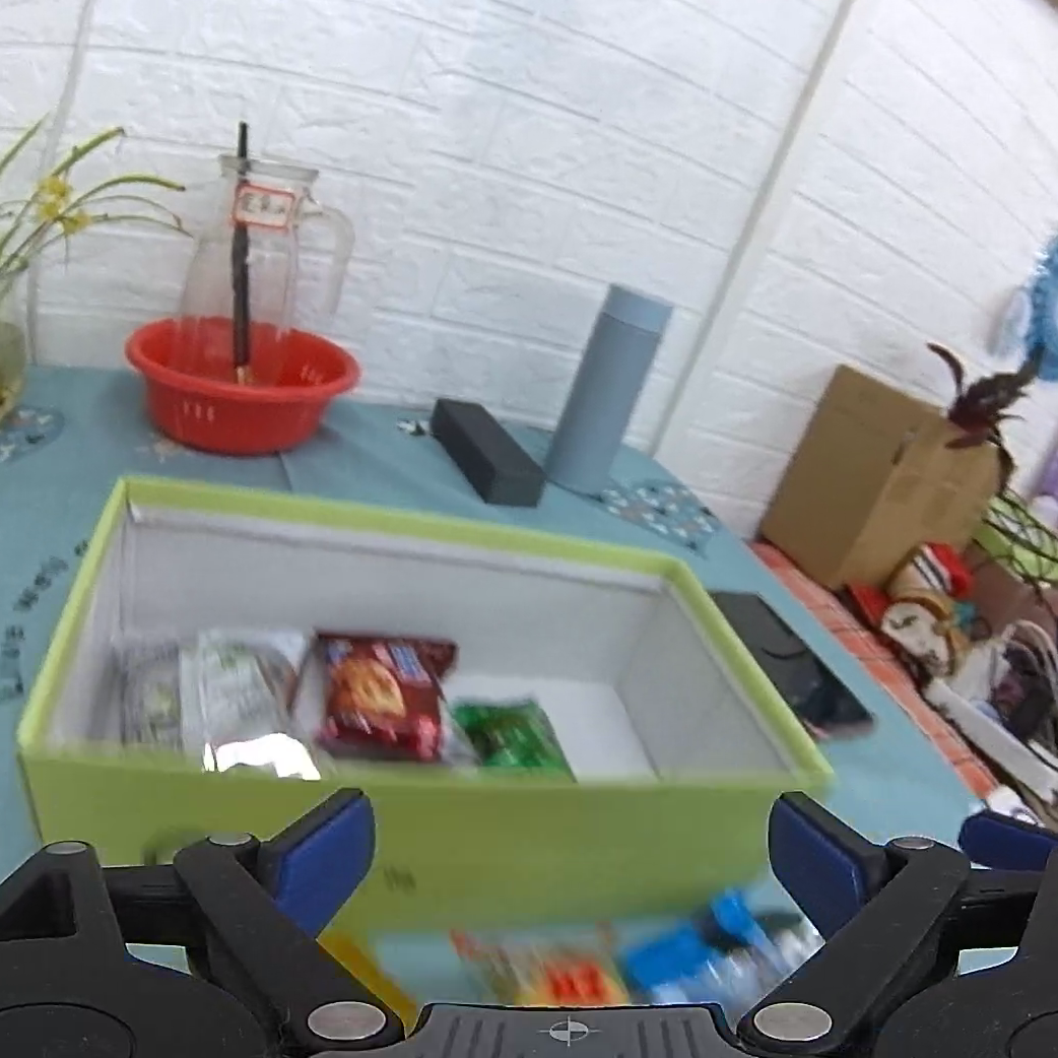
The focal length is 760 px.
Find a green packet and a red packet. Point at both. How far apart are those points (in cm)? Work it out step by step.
Green packet: at (513, 739), depth ~ 32.9 cm
Red packet: at (386, 699), depth ~ 32.2 cm
Offset in the image plane ~ 5.8 cm
Depth offset = 32.9 - 32.2 = 0.7 cm
Straight-line distance = sqrt(offset in the image plane**2 + depth offset**2) = sqrt(5.8**2 + 0.7**2) = 5.8 cm
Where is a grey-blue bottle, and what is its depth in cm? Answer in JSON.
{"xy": [609, 389], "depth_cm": 61.6}
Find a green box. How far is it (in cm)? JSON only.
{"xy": [411, 820], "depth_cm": 21.7}
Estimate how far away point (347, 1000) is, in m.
0.063
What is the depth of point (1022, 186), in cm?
79.7
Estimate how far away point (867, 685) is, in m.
0.554
